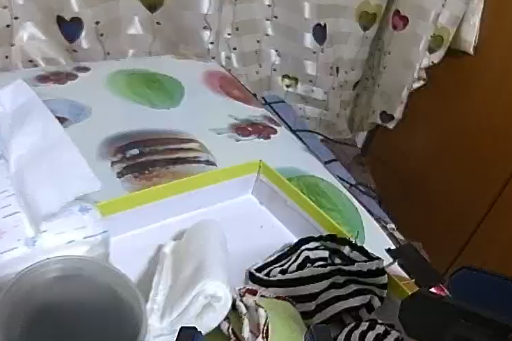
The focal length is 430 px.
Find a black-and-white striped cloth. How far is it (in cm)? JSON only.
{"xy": [332, 281], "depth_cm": 25.3}
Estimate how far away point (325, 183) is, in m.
0.395
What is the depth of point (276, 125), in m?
0.456
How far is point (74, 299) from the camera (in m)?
0.176
